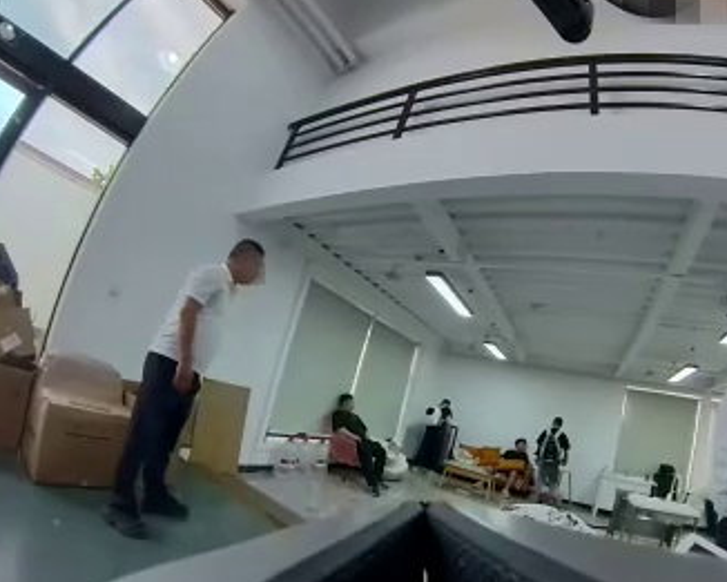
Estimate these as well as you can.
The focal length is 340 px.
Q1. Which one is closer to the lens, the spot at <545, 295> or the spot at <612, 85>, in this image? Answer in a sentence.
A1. When the spot at <545, 295> and the spot at <612, 85> are compared by distance to the camera, the closer is the spot at <612, 85>.

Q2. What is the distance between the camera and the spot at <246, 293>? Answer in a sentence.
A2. The distance between the camera and the spot at <246, 293> comes out to 3.55 metres.

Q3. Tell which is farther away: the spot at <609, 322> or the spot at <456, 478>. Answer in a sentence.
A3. Of the spot at <609, 322> and the spot at <456, 478>, the one sitting further away is the spot at <456, 478>.

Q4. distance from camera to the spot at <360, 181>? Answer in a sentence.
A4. The spot at <360, 181> lies at roughly 2.46 metres from the camera.

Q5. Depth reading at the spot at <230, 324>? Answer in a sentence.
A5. The spot at <230, 324> sits 3.40 metres from the camera.

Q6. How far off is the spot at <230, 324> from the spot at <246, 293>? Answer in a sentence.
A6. The spot at <246, 293> and the spot at <230, 324> sit about 0.37 metres from each other.

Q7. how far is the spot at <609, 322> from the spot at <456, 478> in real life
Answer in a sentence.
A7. Between the spot at <456, 478> and the spot at <609, 322>, the distance is 3.61 metres.

